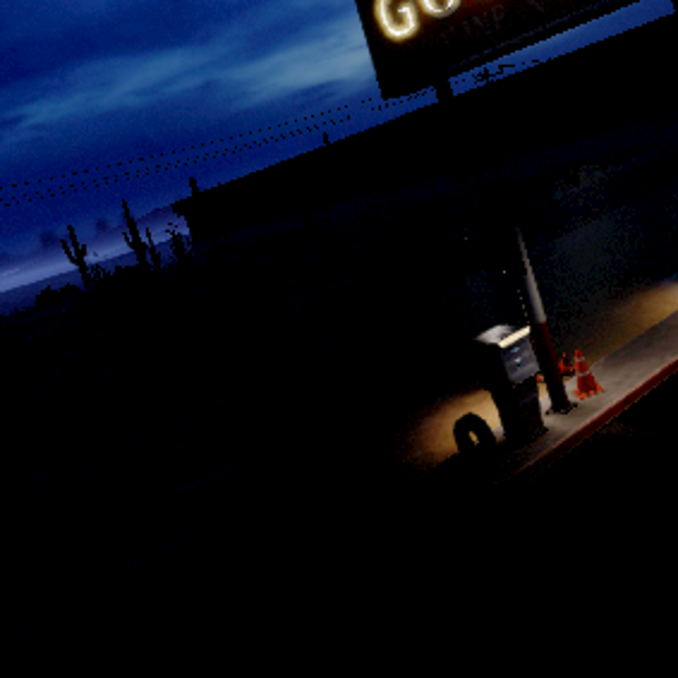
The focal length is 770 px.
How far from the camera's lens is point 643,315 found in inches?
621

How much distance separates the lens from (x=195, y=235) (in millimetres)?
11139

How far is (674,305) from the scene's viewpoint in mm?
15742

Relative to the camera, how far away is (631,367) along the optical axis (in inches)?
491
